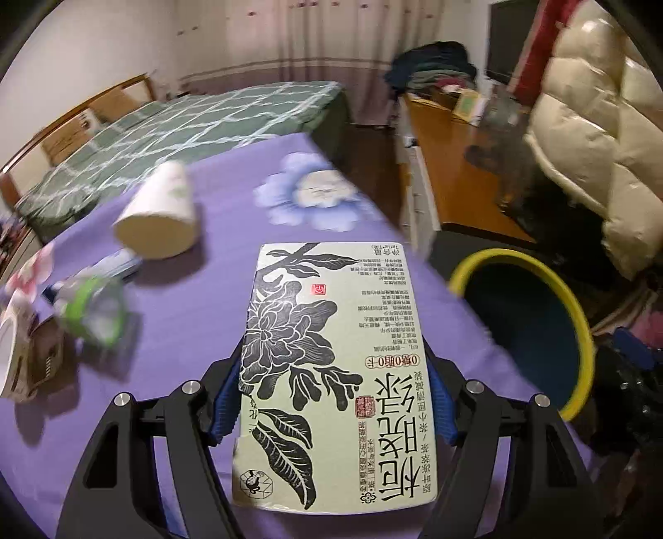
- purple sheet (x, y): (216, 290)
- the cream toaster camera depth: No cream toaster in this image.
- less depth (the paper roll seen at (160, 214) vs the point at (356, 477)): The point at (356, 477).
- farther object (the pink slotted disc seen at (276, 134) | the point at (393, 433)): Pink slotted disc not visible.
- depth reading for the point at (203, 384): 76 mm.
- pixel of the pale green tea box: (332, 369)
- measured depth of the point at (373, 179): 1752 mm.
